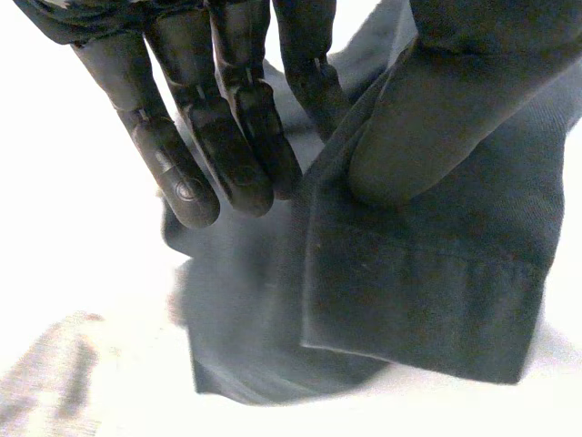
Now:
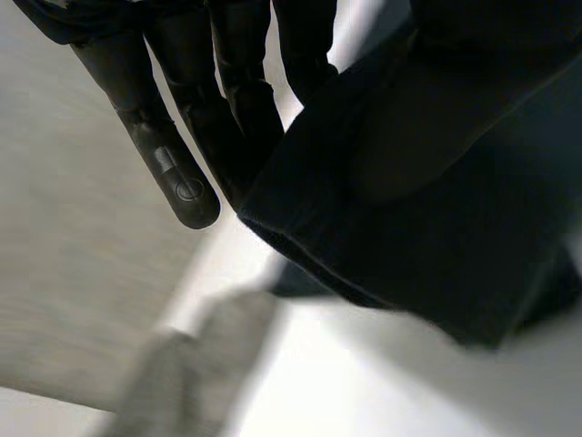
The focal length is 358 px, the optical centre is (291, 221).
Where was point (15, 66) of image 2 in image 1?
out of view
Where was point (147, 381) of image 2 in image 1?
[39, 357]
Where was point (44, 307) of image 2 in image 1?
out of view
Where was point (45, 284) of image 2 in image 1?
out of view
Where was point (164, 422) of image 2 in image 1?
[48, 404]
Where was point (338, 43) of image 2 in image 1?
hidden
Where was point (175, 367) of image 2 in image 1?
[72, 344]
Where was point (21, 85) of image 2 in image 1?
out of view
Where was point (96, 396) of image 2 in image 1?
out of view
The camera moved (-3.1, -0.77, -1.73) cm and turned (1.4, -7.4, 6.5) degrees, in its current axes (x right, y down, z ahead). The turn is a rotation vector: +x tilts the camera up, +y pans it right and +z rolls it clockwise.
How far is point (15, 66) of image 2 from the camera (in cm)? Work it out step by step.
Match in image 1: out of view, so can't triangulate
Estimated depth ≈ 53.5 cm
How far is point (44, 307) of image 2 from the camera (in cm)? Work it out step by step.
Match in image 1: out of view, so can't triangulate
Estimated depth ≈ 59.2 cm
